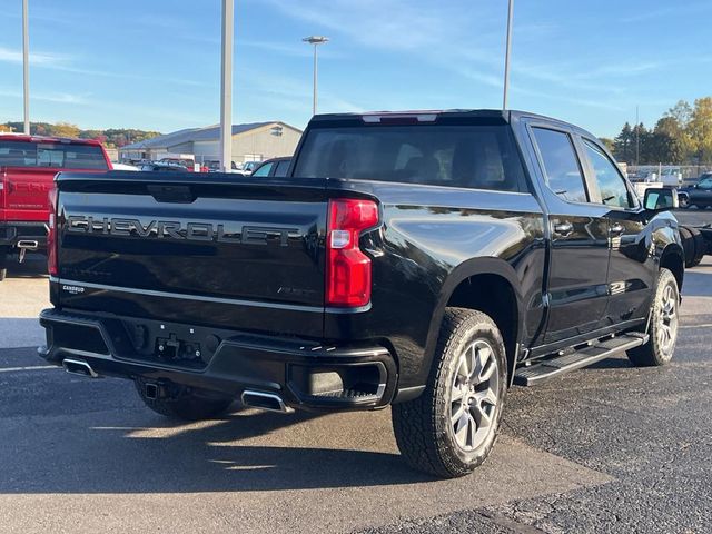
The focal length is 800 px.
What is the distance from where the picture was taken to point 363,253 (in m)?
3.64

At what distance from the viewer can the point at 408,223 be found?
3879 millimetres

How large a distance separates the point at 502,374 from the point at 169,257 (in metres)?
1.99

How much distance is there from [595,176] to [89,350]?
12.6 feet

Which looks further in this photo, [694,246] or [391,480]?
[694,246]

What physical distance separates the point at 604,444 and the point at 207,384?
8.53 ft

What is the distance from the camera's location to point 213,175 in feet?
13.2

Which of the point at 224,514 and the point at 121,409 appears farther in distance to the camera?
the point at 121,409

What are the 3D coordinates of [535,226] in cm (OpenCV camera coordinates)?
(110, -25, 493)

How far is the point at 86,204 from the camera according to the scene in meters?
4.30

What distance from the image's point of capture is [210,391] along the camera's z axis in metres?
3.92

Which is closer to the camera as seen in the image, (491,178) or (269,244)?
(269,244)

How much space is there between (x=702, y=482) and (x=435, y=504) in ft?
5.08

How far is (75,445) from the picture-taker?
4.74 metres

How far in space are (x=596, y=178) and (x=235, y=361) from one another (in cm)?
349

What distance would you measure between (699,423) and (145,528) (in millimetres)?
3806

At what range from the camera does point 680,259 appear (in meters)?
7.63

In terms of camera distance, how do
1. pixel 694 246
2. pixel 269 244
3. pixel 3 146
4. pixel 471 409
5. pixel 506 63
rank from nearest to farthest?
pixel 269 244
pixel 471 409
pixel 3 146
pixel 694 246
pixel 506 63

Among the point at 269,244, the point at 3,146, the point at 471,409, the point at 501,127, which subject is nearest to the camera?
the point at 269,244

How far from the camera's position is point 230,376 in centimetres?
379

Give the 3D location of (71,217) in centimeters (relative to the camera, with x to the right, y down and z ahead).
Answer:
(-154, -27, 437)

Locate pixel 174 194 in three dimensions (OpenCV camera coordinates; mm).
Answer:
(-898, -360, 3971)

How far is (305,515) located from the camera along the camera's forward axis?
382 cm
